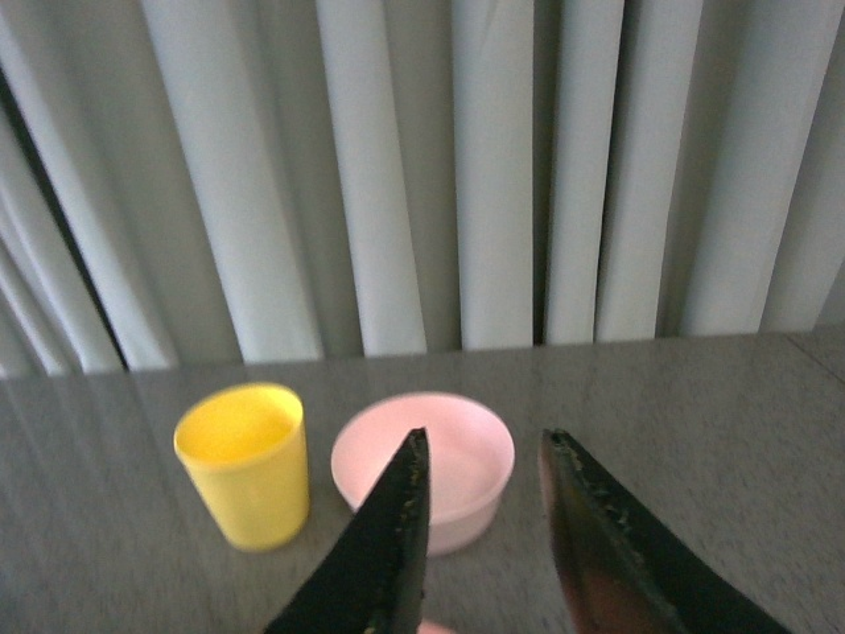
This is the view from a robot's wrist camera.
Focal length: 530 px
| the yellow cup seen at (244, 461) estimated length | 111 mm |
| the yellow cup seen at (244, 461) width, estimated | 71 mm |
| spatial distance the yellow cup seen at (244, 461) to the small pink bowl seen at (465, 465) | 167 mm |
